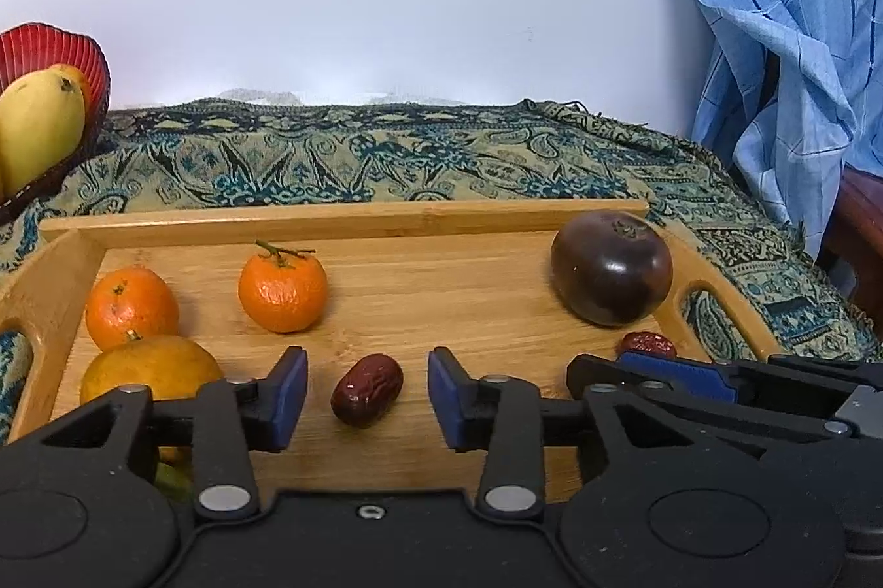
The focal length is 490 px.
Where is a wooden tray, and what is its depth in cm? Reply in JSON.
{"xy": [422, 277], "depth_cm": 25.3}
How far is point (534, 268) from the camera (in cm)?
26.3
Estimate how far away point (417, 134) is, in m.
0.43
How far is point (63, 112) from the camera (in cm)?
29.5
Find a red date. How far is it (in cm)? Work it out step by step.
Location: (371, 386)
Edges: (342, 421), (392, 358)
Size in the image = √((392 - 342)² + (421 - 358)²) = 80 px
Physical size ≈ 3.1 cm
Depth = focal length · physical size / size in the image = 490 · 3.1 / 80 = 19.0 cm
